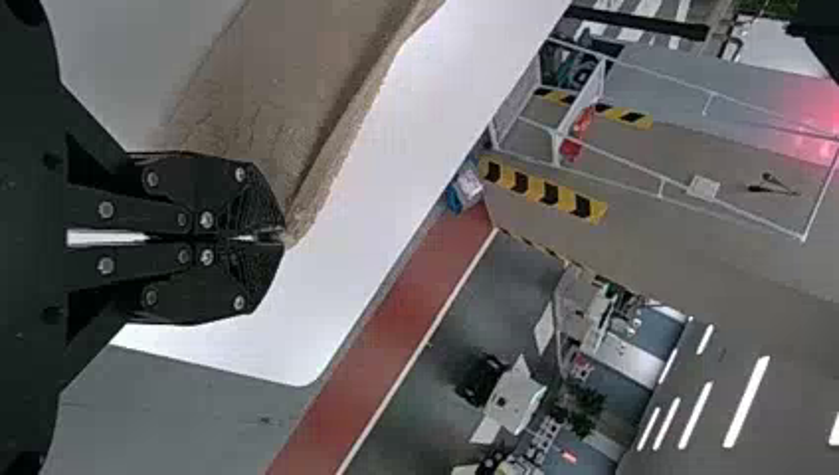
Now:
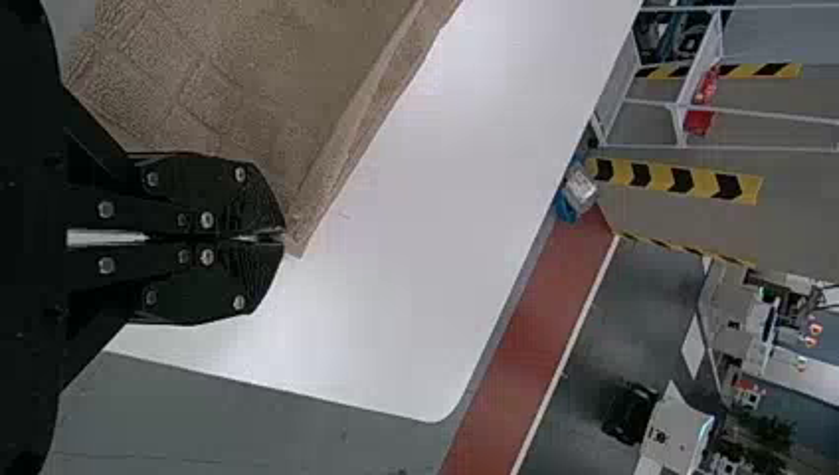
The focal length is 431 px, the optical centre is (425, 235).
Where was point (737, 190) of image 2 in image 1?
[587, 212]
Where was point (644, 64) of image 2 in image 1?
[543, 84]
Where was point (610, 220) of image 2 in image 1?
[492, 215]
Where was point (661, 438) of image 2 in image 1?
[502, 402]
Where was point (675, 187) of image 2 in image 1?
[545, 198]
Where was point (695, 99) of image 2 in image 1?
[572, 130]
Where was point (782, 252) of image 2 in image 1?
[612, 265]
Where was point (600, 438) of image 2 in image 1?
[452, 399]
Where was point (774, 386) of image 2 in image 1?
[601, 365]
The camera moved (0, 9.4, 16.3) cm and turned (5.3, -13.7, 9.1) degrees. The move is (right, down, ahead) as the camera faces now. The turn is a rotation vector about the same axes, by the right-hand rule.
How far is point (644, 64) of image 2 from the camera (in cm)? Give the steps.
In image 1: (543, 84)
Lens distortion: small
With the camera's turn undone = (543, 84) rotated by (-5.3, 13.7, -9.1) degrees = (633, 90)
Shift in y = 90 - 64 = 26 px
Pixels from centre = 90 - 235 = -145 px
Depth = (focal length · move down - pixels from centre · move ahead) / shift = (431 · 9.4 - (-145) · 16.3) / 26 = (4051.4 - (-2363.5)) / 26 = 6414.9 / 26 = 246.7 cm
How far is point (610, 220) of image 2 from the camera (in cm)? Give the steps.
In image 1: (492, 215)
Lens distortion: small
With the camera's turn undone = (492, 215) rotated by (-5.3, 13.7, -9.1) degrees = (602, 235)
Shift in y = 235 - 220 = 15 px
Pixels from centre = 235 - 235 = 0 px
Depth = (focal length · move down - pixels from centre · move ahead) / shift = (431 · 9.4 - 0 · 16.3) / 15 = (4051.4 - 0) / 15 = 4051.4 / 15 = 270.1 cm
